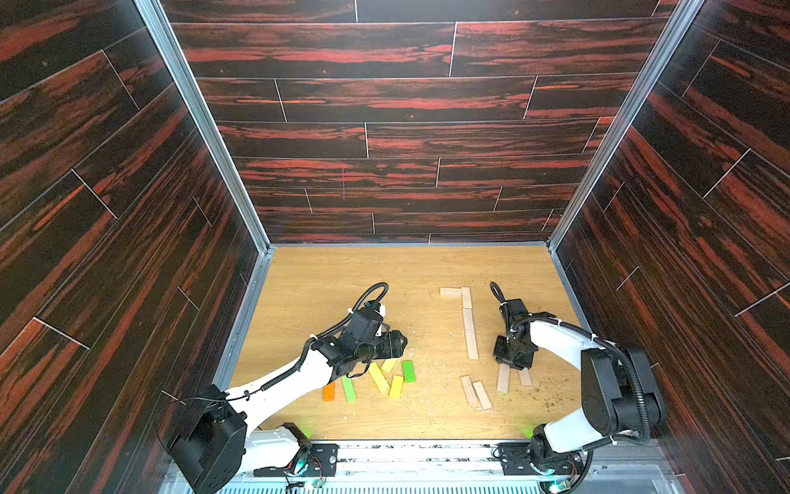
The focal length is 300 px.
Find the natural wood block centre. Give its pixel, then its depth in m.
(470, 327), 0.981 m
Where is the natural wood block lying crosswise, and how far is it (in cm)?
(444, 291), 106.0 cm
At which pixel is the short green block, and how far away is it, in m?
(408, 365), 0.900 m
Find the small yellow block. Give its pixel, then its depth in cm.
(396, 390), 85.1 cm
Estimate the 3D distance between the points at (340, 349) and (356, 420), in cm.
32.1
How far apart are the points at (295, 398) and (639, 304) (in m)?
0.891
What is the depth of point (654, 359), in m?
0.767
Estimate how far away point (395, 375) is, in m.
0.877
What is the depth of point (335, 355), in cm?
58.8
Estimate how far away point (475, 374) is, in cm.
89.5
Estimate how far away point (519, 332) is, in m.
0.686
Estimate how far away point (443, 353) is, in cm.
93.5
